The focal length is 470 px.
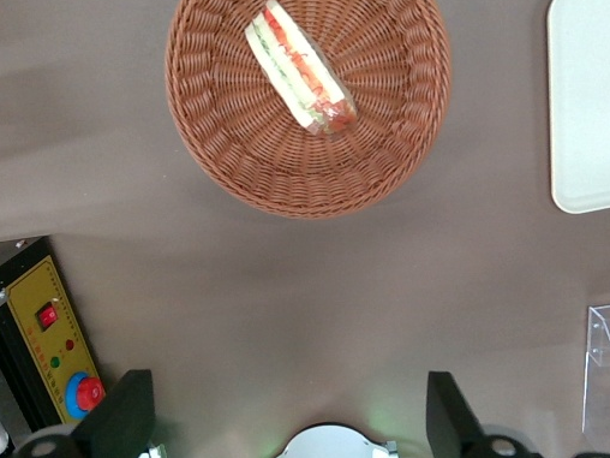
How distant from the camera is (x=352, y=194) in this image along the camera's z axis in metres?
0.527

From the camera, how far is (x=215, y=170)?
51.6cm

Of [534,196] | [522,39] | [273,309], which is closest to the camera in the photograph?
[522,39]

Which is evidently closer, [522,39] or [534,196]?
[522,39]

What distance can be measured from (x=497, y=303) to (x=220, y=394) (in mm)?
421

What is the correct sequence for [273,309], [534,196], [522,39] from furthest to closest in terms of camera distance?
[273,309]
[534,196]
[522,39]

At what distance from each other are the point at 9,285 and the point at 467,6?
0.586 metres

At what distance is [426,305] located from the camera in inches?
24.72

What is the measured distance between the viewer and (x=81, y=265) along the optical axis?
626mm

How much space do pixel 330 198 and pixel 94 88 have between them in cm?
29.8

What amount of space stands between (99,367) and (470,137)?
59.9 centimetres

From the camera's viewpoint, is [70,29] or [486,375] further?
[486,375]

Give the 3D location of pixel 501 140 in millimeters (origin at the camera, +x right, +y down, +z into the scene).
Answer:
(234, -106, 542)

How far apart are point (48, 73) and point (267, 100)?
249mm

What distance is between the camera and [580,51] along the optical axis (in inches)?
19.74

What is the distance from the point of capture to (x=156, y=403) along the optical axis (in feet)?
2.320

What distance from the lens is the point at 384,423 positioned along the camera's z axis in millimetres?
706

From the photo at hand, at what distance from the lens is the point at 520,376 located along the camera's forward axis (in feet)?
2.182

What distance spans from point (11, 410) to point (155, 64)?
41.8cm

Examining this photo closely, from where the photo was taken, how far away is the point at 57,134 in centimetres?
56.3

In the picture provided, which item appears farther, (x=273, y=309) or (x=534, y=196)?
(x=273, y=309)

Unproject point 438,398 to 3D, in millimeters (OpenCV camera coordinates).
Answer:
(37, 47, 127)

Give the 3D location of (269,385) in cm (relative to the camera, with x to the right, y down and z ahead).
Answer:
(-5.1, 22.9, 68.7)
